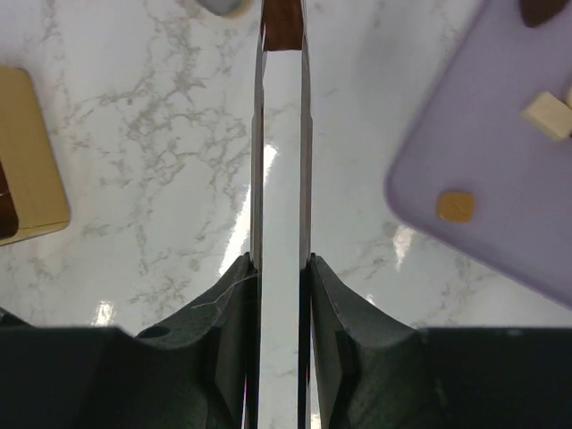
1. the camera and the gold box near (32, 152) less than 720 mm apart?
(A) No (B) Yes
(B)
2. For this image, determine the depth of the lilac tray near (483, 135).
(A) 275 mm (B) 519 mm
(A)
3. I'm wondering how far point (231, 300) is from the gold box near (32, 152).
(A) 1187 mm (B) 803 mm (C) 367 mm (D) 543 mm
(C)
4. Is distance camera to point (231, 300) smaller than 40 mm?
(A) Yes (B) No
(B)
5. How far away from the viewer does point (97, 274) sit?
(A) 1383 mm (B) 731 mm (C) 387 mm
(C)
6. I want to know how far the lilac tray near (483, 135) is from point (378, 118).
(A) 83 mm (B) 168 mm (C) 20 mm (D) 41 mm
(A)
